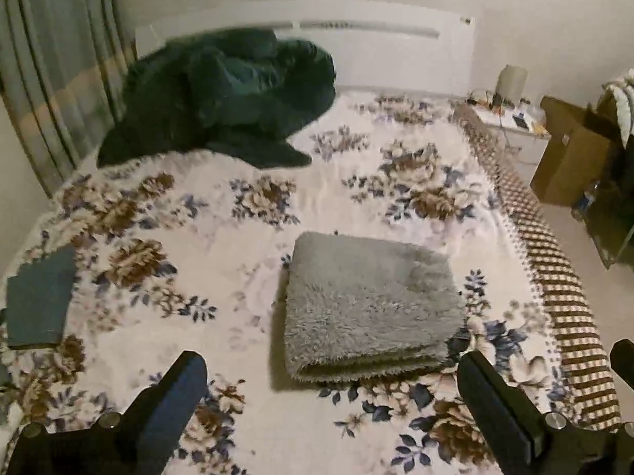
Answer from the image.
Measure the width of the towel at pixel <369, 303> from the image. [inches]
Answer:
About 13.4 in.
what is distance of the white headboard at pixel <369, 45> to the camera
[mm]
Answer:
About 1539 mm.
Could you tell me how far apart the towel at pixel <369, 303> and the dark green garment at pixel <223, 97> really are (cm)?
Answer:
About 104.0 cm.
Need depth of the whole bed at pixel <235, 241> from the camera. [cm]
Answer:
About 89.2 cm.
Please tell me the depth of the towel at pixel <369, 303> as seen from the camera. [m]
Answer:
About 0.578 m.
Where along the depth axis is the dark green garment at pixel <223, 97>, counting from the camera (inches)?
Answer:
About 44.1 in.
